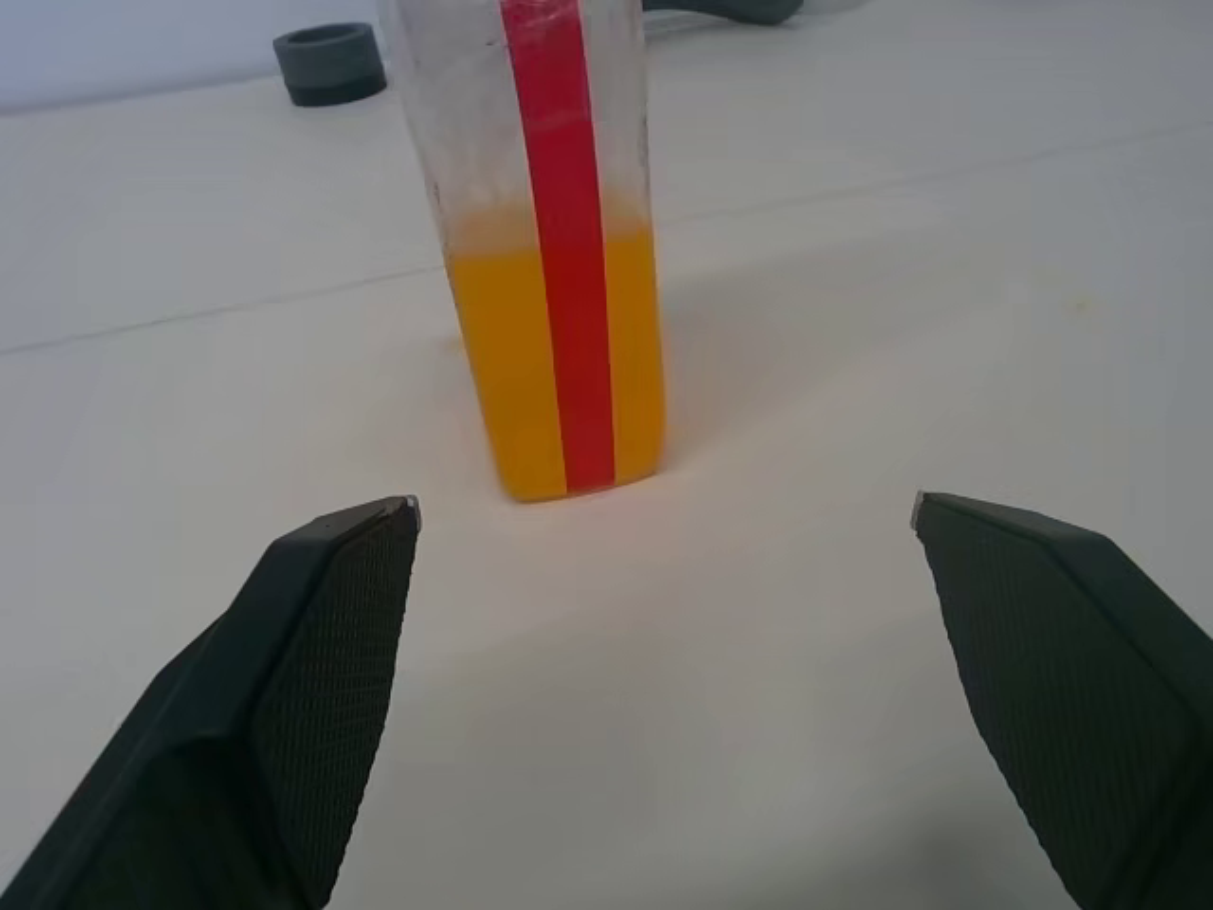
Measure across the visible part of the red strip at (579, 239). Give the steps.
Physical size ~ 1.2 cm
Edges: (542, 245), (602, 237)
Apparent size = sqrt((602 - 542)**2 + (245 - 237)**2) = 61 px
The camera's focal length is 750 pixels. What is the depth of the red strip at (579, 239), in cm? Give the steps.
Distance = focal length * physical size / apparent size = 750 * 1.2 / 61 = 14.8 cm
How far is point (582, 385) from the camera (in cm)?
16.6
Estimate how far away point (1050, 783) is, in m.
0.074
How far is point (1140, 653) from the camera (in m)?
0.063
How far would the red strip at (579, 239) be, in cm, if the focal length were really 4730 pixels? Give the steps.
Distance = focal length * physical size / apparent size = 4730 * 1.2 / 61 = 93.0 cm
